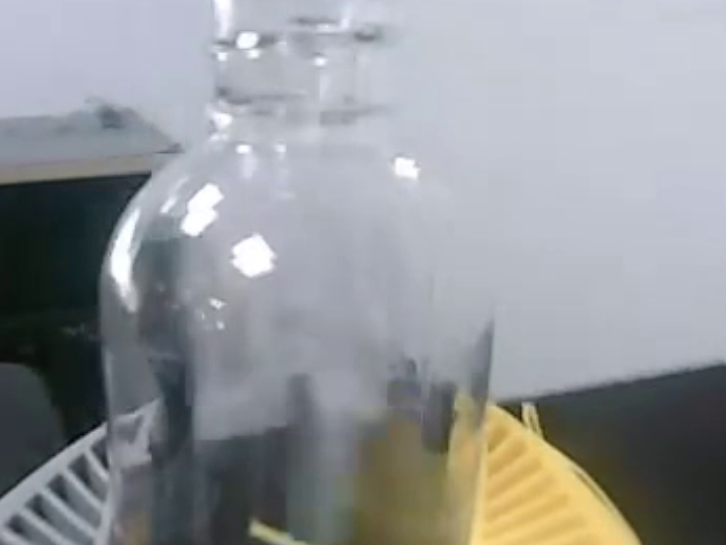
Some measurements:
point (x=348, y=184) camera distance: 9 centimetres
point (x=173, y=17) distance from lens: 167 centimetres
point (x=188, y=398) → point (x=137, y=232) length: 2 centimetres
